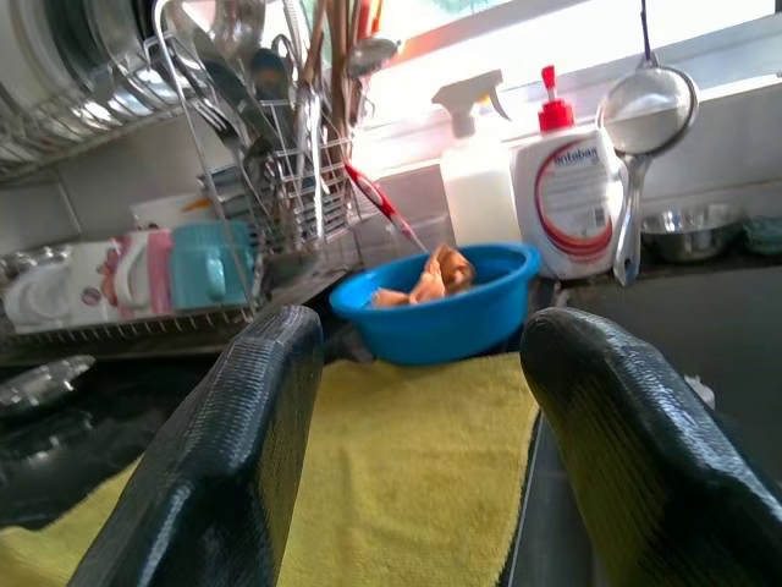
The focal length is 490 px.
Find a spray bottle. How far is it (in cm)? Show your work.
Pixel: (473, 168)
Edge pixels: (441, 163), (508, 155)
Size in pixels = sqrt((508 - 441)^2 + (163 - 155)^2) = 67 px
Actual size: about 7.2 cm
Distance = focal length * actual size / size in pixels = 490 * 7.2 / 67 = 52.7 cm
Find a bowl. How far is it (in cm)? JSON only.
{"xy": [693, 232], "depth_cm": 40.8}
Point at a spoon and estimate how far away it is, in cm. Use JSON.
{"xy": [648, 110], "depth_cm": 43.8}
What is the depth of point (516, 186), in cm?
46.7
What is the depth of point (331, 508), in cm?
22.1
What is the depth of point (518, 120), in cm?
46.9
